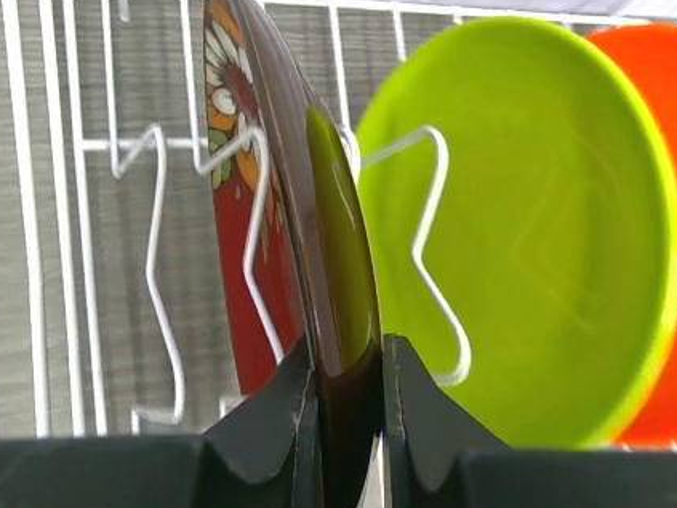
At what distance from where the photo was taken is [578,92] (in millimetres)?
172

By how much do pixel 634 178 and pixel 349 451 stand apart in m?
0.106

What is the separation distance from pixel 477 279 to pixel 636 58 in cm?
9.5

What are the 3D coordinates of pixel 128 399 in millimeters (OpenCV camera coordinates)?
(-82, 57, 247)

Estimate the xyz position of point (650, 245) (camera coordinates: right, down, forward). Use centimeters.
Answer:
(7.9, -0.2, 15.5)

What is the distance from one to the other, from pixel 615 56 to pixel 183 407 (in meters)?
0.210

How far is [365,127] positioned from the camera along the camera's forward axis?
0.250 meters

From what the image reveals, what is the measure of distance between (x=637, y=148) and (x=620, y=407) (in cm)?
6.7

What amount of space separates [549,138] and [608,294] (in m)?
0.050

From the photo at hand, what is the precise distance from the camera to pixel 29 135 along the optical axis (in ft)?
0.816

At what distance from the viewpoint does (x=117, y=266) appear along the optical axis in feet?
0.826

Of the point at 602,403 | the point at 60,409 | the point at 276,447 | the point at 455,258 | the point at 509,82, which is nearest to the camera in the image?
the point at 276,447

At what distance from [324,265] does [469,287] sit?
0.122 meters

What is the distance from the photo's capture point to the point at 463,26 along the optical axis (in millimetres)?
206

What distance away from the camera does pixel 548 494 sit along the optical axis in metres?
0.032

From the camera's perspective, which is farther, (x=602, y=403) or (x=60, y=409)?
(x=60, y=409)

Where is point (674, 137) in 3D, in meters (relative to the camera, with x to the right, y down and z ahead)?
(0.115, -0.040, 0.209)

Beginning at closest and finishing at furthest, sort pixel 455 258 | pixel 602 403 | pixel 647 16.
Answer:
pixel 602 403
pixel 455 258
pixel 647 16

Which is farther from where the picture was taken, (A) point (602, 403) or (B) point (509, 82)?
(B) point (509, 82)

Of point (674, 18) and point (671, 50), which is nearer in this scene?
point (671, 50)

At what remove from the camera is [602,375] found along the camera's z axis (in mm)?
166

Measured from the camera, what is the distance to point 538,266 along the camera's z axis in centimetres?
19.2

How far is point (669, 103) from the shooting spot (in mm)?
208
